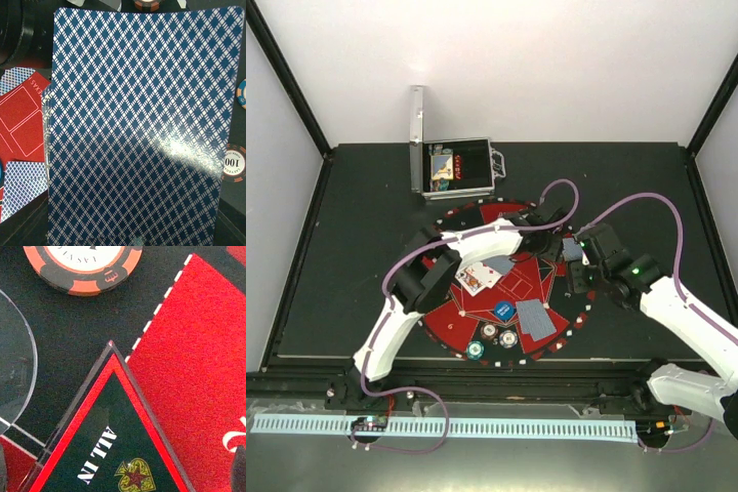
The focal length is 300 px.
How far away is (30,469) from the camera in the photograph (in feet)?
0.324

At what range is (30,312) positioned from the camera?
10.0cm

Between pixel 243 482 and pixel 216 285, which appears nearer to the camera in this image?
pixel 243 482

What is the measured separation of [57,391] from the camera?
3.97 inches

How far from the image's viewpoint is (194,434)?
10.9 centimetres

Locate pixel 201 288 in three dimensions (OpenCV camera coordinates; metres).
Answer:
(0.030, -0.030, 0.111)

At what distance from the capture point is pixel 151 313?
107 mm

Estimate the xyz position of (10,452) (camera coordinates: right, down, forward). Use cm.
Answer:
(-3.7, 2.8, 9.8)

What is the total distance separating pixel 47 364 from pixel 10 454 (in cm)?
3.2

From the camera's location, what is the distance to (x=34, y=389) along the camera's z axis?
100 millimetres

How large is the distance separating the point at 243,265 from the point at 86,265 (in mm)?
63

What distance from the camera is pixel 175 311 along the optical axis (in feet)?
0.357

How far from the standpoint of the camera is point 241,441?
11.2 cm

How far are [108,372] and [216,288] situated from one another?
0.054 meters

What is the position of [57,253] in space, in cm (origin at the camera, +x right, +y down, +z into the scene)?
(-2.1, -3.6, 9.2)

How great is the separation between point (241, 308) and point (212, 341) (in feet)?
0.058

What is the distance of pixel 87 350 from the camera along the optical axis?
4.05 inches

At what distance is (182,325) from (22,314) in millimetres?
57
